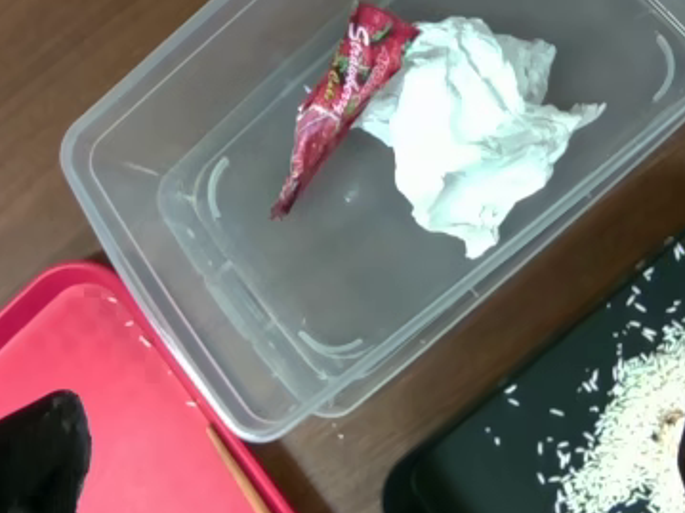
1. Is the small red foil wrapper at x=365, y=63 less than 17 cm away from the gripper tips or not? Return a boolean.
false
